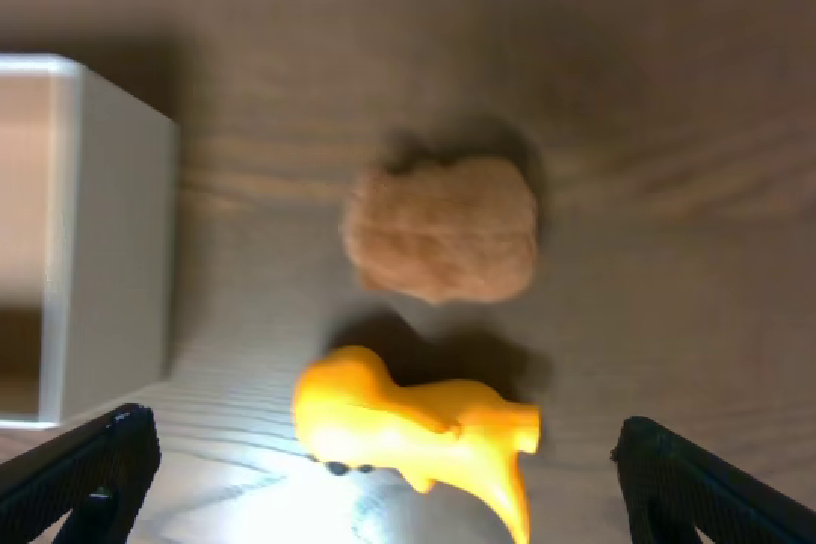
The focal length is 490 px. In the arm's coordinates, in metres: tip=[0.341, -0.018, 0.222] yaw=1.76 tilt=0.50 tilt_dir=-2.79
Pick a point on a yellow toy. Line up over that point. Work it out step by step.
Yellow toy: at (442, 431)
Where the gripper would land: (415, 347)
Offset right in the picture ≈ 0.016 m
Offset up in the picture ≈ -0.037 m
Picture right, in the arm's axes = (cos(yaw), sin(yaw)) = (cos(1.76), sin(1.76)) = (-0.188, 0.982)
Picture up, in the arm's axes = (-sin(yaw), cos(yaw)) = (-0.982, -0.188)
Move = offset right × picture right + offset up × picture up = 0.016 × (-0.188, 0.982) + (-0.037) × (-0.982, -0.188) = (0.033, 0.023) m
New position = tip + move = (0.341, -0.018) + (0.033, 0.023) = (0.374, 0.005) m
Length of the move = √(0.033² + 0.023²) = 0.040 m
Lined up to begin with (within 0.02 m)? 0.040 ≥ 0.02, so no
